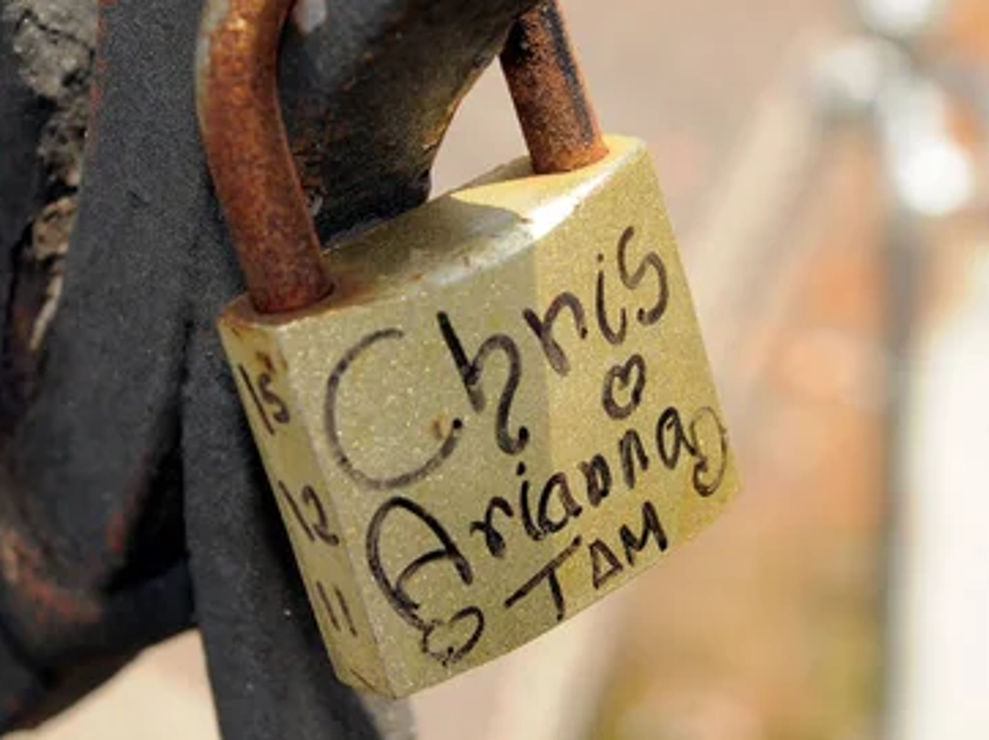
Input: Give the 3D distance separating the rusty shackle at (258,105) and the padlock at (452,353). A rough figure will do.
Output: roughly 0.03m
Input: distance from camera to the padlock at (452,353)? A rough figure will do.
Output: roughly 0.25m
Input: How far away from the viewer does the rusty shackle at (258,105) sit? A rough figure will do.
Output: roughly 0.24m
